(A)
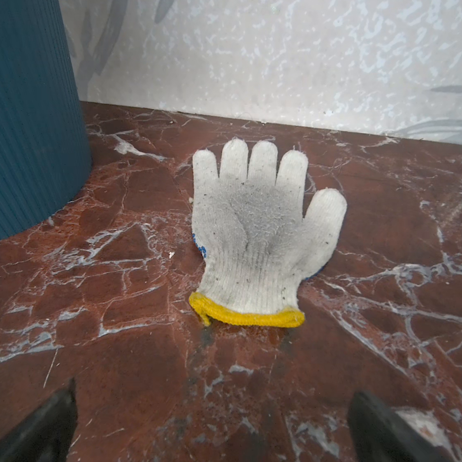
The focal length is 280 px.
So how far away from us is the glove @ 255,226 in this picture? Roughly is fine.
240mm
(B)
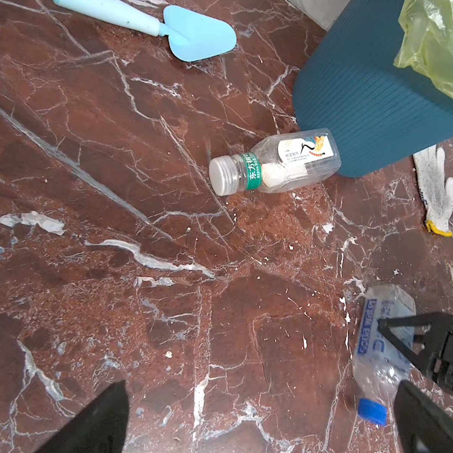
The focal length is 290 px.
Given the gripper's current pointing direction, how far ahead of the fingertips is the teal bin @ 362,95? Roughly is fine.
313mm
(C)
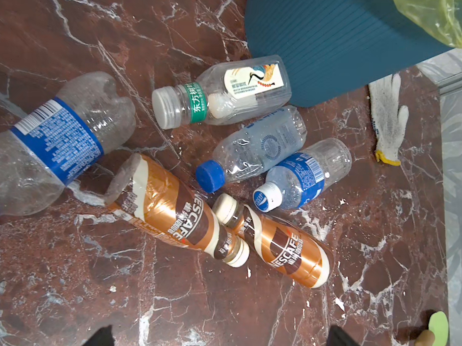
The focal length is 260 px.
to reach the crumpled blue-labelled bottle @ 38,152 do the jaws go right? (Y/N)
N
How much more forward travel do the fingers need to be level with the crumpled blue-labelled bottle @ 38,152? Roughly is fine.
124mm
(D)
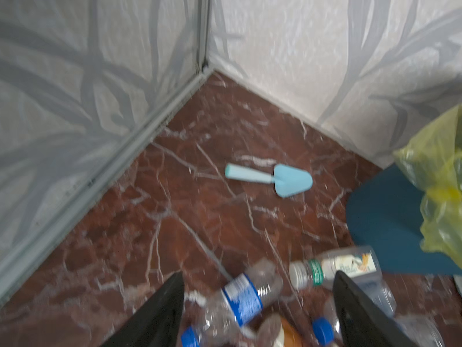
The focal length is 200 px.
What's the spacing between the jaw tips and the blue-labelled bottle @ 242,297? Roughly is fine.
221mm
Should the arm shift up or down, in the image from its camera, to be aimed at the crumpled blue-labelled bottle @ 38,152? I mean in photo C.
up
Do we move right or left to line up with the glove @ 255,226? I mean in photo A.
right
